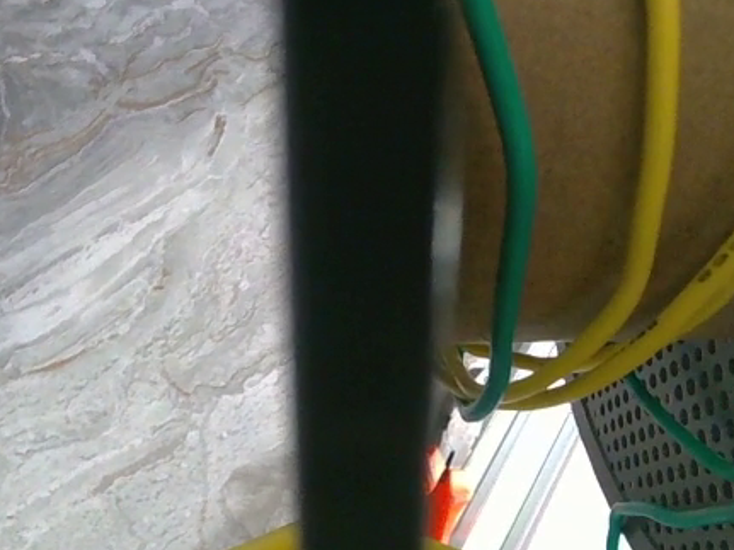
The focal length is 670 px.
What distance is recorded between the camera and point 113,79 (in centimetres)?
32.7

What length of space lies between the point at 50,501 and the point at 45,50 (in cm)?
21.0

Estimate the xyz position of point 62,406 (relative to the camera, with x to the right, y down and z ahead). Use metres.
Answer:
(-0.134, 0.057, 0.283)

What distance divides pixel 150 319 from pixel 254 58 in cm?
15.2

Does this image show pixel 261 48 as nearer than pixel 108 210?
No

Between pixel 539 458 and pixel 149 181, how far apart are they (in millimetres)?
257

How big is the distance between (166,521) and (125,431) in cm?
4.4

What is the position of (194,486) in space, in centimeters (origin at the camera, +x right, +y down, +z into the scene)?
(-7.9, 9.7, 29.8)

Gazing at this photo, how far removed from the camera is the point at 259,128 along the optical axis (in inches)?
13.90

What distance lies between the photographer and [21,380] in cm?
27.9

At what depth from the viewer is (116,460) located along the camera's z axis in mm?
287

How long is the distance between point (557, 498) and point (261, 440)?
174mm

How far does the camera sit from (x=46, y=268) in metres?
0.294

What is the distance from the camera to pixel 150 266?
31.3 centimetres

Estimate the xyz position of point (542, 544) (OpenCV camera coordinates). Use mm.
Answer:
(96, 148, 363)

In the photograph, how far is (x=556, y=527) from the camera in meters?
0.368

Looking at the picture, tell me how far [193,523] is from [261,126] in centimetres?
20.1

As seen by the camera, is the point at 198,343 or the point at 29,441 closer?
the point at 29,441

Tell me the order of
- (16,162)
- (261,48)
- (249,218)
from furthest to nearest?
(261,48) > (249,218) > (16,162)

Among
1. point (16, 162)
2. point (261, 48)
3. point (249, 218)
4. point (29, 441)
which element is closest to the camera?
point (29, 441)

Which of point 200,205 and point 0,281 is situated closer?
point 0,281

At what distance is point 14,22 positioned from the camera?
1.029ft

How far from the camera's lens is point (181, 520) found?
29.2cm
